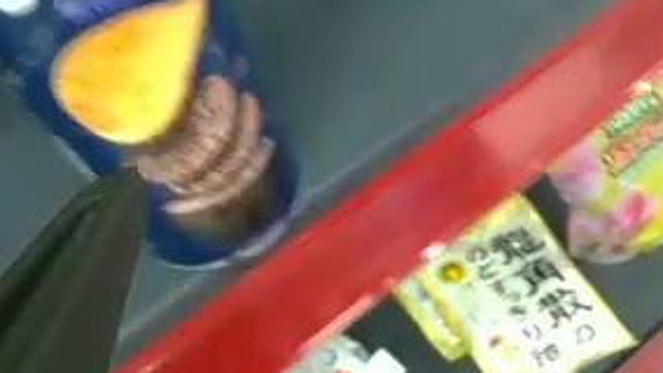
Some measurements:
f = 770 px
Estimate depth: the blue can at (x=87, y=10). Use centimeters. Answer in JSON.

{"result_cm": 18.4}

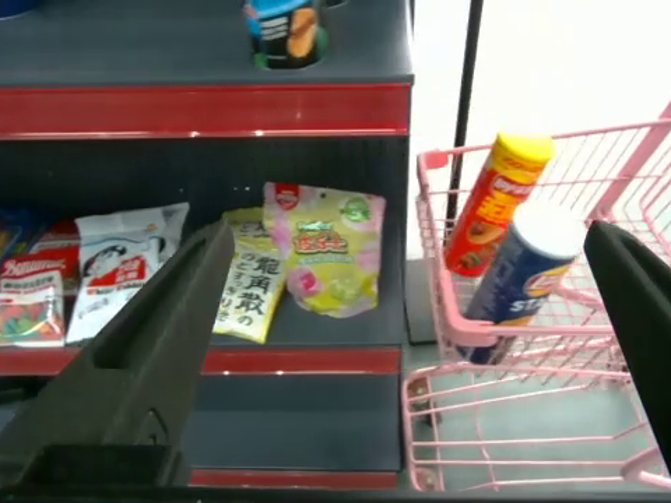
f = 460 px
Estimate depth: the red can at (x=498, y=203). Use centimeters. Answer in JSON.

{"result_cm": 53.1}

